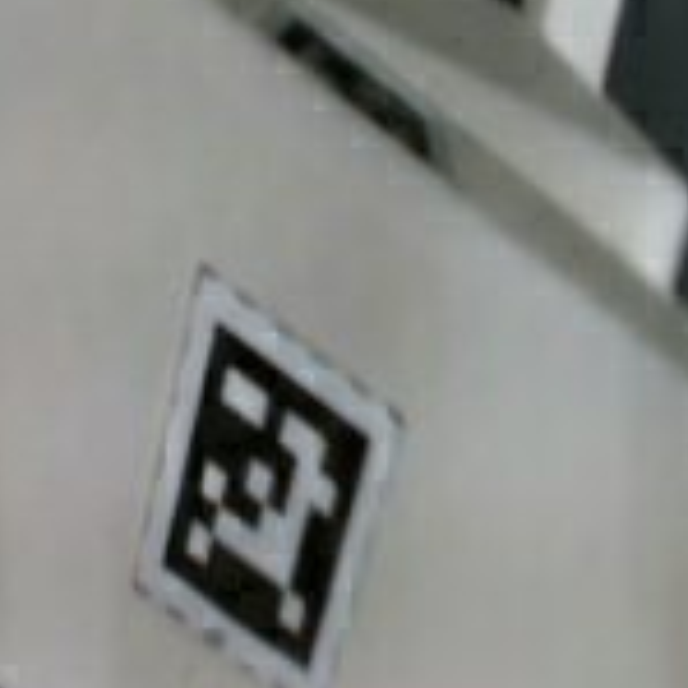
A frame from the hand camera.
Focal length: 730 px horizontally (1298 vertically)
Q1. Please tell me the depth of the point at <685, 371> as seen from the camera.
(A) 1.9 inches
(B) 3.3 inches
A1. (B)

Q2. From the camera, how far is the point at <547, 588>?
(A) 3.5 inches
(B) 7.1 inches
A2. (A)

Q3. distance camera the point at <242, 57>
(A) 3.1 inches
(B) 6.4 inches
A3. (A)

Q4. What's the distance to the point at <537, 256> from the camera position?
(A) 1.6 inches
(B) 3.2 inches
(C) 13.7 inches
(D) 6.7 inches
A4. (B)

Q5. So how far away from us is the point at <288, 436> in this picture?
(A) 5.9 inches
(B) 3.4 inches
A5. (B)

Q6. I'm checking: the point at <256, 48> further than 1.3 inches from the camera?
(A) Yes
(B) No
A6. (A)

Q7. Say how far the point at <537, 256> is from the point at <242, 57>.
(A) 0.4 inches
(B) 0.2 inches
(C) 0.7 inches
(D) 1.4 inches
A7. (D)

